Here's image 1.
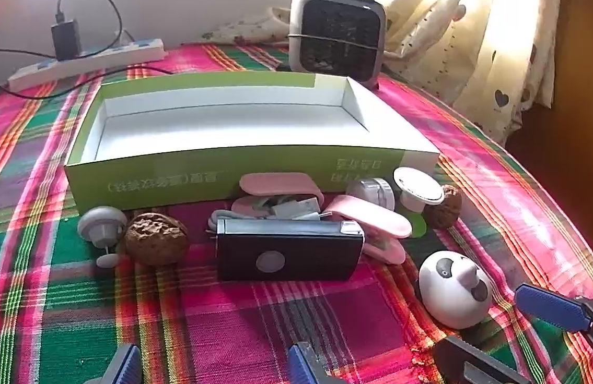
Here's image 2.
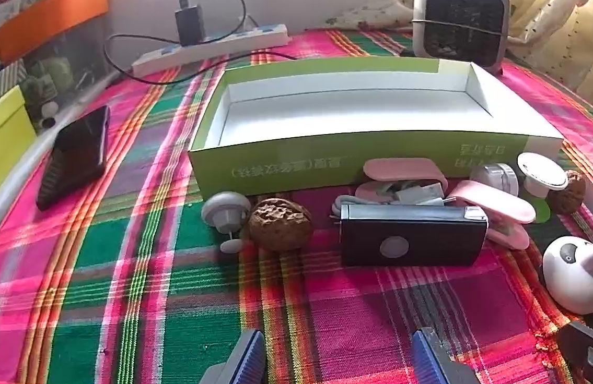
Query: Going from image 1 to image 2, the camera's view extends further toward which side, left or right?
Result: left
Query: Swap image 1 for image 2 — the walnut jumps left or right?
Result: right
